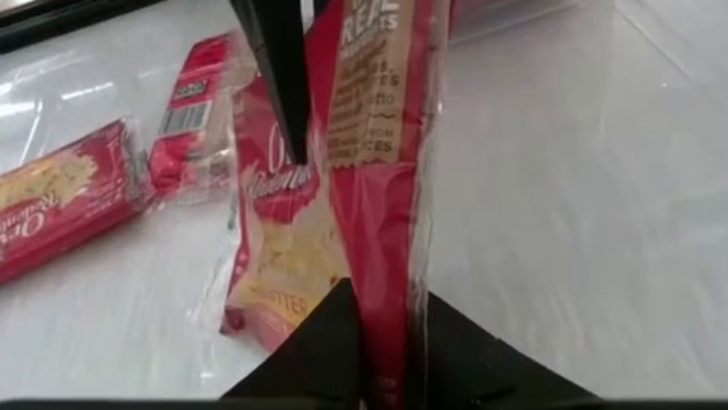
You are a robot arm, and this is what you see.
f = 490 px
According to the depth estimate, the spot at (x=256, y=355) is 20 centimetres from the camera.
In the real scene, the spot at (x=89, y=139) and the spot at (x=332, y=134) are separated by 27 centimetres, point to point.
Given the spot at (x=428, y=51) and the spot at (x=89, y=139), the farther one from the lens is the spot at (x=89, y=139).
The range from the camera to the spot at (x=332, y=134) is 11 centimetres.
